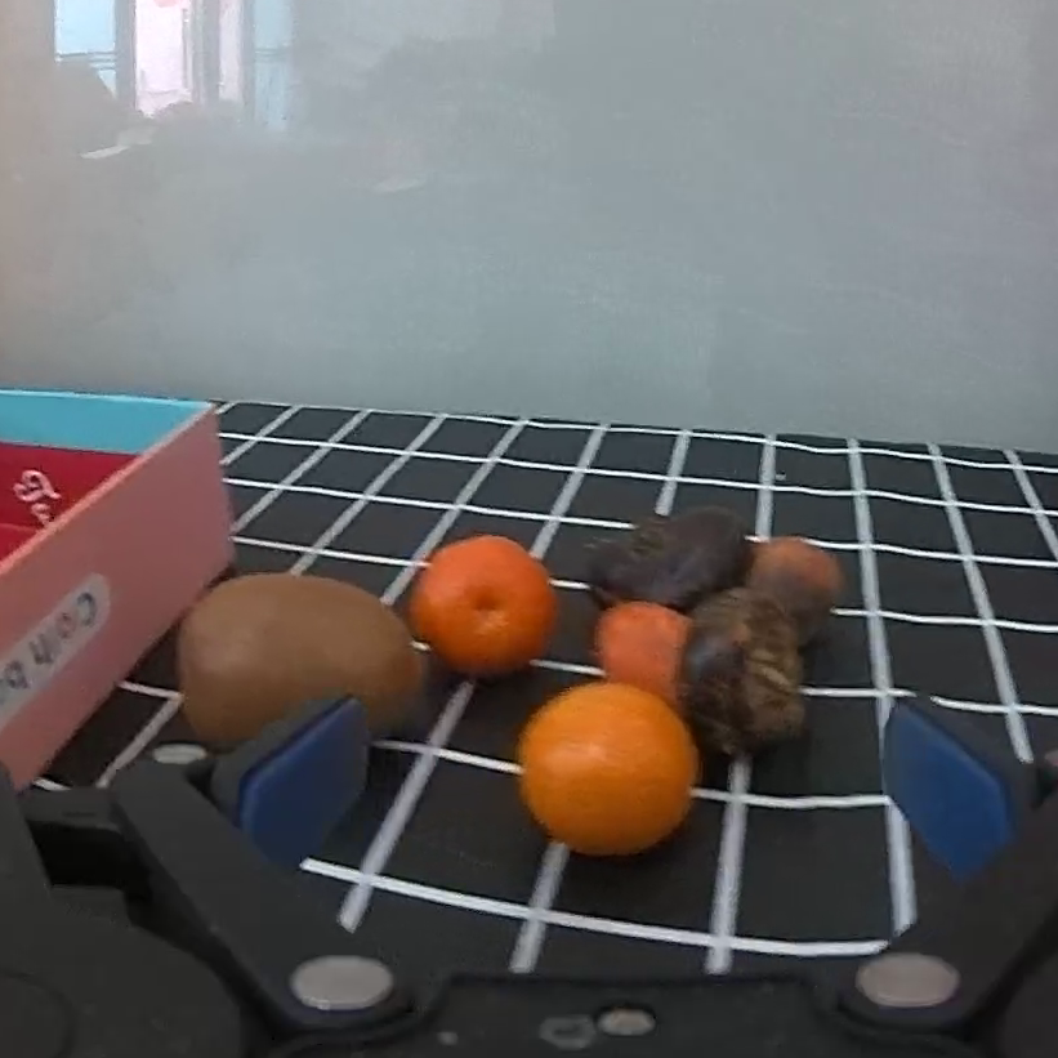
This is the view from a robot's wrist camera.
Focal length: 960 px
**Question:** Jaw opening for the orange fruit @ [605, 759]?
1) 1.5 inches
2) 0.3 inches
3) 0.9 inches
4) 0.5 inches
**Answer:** 1)

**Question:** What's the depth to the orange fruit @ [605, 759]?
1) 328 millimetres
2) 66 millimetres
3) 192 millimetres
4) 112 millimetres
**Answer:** 3)

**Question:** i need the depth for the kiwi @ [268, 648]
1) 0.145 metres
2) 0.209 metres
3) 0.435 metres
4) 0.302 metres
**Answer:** 2)

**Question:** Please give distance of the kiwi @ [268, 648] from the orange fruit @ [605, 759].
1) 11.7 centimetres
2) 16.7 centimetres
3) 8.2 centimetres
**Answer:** 3)

